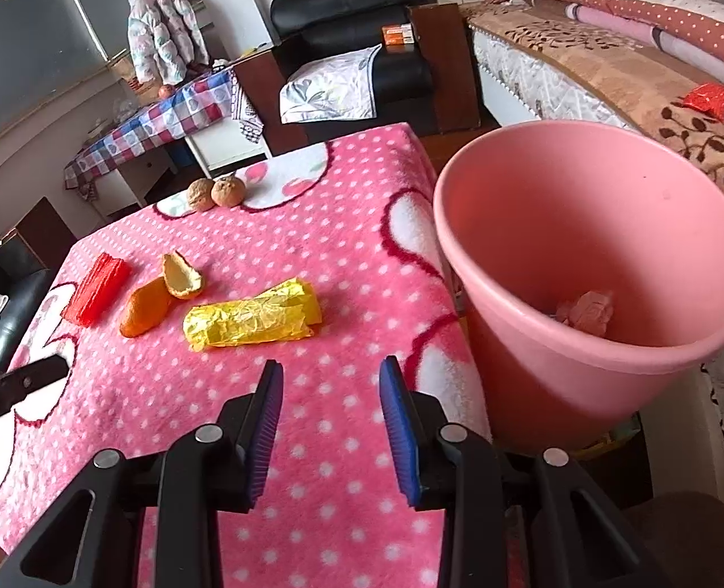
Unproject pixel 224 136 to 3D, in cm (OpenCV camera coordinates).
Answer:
(-62.6, -73.0, 141.2)

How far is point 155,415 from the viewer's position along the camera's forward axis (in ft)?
0.63

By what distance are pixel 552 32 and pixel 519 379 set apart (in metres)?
0.82

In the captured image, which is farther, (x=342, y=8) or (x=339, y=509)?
(x=342, y=8)

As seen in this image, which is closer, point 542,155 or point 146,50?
point 542,155

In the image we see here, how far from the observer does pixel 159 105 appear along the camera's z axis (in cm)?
123.9

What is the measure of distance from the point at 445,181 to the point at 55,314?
463mm

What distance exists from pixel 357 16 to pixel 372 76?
0.56 meters

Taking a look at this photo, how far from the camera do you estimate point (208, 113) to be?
4.207 feet

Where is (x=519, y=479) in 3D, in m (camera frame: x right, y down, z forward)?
(0.038, 0.043, 0.068)

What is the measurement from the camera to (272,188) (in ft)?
1.10

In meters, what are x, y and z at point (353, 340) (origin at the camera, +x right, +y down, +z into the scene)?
(-0.005, 0.026, 0.193)

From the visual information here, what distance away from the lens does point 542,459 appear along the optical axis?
0.07 metres

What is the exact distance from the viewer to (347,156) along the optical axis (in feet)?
1.08

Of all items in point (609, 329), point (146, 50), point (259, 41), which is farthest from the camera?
point (259, 41)

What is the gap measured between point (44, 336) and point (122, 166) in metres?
1.74

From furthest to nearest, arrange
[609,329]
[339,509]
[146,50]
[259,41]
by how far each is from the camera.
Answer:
[259,41] → [146,50] → [609,329] → [339,509]

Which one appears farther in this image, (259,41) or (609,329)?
(259,41)

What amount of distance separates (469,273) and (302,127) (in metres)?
1.37

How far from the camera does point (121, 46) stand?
5.018 feet

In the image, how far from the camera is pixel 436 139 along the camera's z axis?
4.230ft

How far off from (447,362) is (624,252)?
244 millimetres

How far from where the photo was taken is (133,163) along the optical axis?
1.61m
